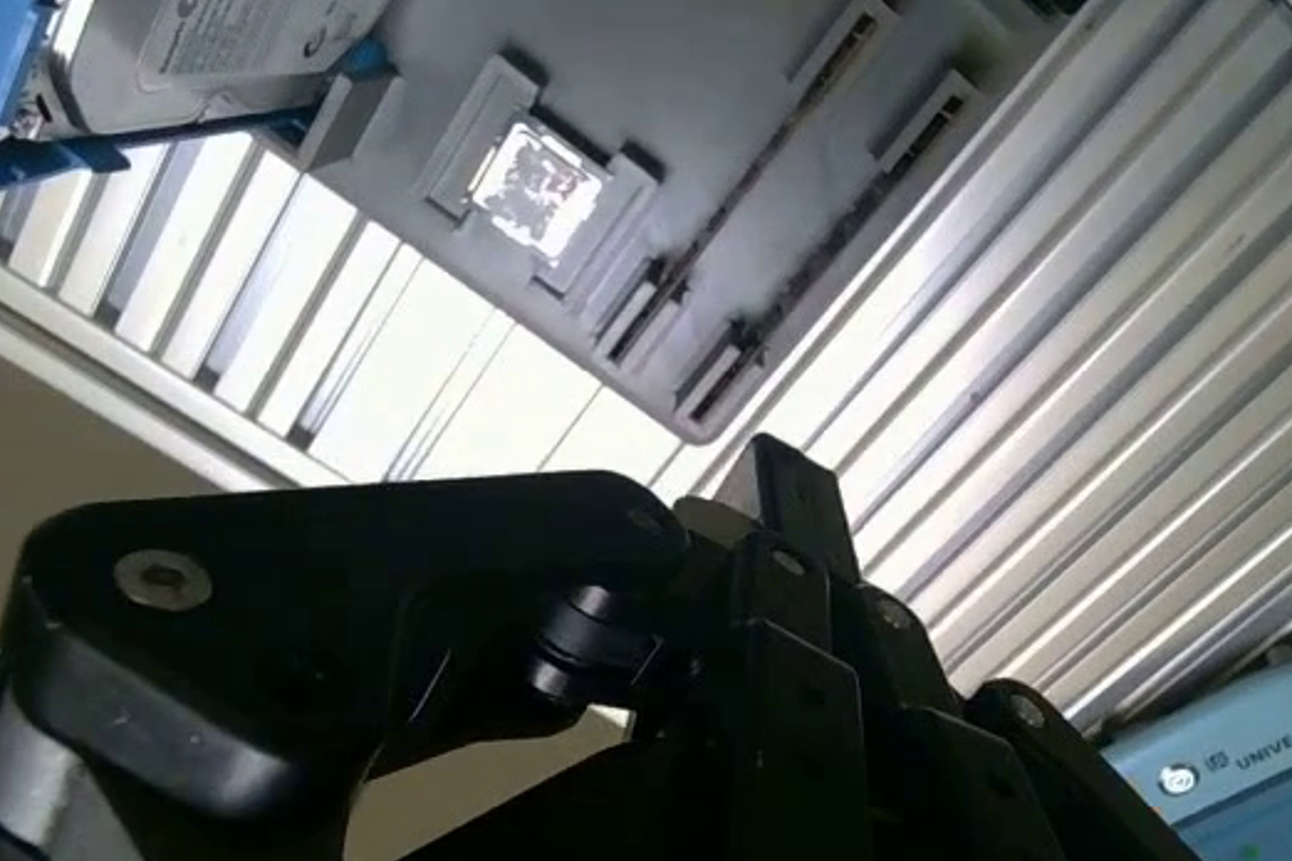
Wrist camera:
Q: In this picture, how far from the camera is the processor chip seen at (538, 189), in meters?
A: 0.319 meters
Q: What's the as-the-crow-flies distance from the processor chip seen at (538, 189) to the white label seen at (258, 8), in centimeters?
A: 10.1 centimeters
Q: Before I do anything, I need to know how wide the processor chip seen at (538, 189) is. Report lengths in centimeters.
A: 3.6 centimeters
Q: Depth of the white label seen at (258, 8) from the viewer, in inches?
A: 9.1 inches
